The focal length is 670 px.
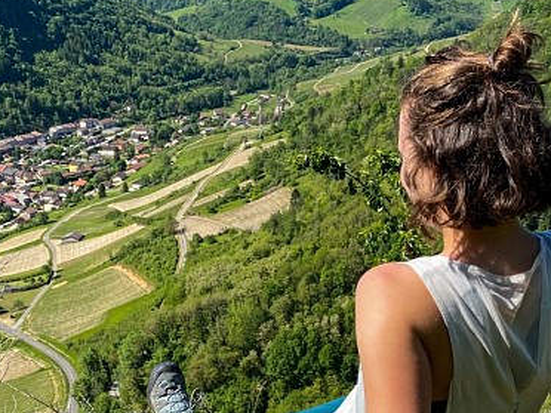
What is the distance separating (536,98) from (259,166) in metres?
50.7

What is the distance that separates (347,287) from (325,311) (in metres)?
1.42

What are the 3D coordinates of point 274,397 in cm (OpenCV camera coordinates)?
(-5, 602, 2132)

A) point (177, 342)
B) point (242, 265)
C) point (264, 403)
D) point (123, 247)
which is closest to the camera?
point (264, 403)

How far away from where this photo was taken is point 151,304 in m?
34.1

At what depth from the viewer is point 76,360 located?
97.2ft

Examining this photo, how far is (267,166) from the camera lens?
168 ft

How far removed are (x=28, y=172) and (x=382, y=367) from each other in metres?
70.5

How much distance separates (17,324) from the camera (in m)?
33.7

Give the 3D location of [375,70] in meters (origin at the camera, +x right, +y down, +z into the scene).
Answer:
(8.66, -12.05, 61.66)

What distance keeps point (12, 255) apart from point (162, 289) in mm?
12700

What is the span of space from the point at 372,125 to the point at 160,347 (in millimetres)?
21053

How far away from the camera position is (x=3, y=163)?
70334mm

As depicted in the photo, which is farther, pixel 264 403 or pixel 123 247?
pixel 123 247

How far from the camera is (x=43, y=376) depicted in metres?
28.0

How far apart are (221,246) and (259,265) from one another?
7911mm

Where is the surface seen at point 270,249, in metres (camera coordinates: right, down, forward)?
(-0.33, 2.28, 35.95)

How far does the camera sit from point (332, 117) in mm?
50901

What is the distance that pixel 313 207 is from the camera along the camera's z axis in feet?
125

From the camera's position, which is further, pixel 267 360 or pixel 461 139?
pixel 267 360

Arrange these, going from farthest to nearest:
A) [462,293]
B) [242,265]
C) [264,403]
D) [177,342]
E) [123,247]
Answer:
[123,247], [242,265], [177,342], [264,403], [462,293]

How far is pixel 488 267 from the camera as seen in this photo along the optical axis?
1370 millimetres

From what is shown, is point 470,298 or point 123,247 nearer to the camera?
point 470,298
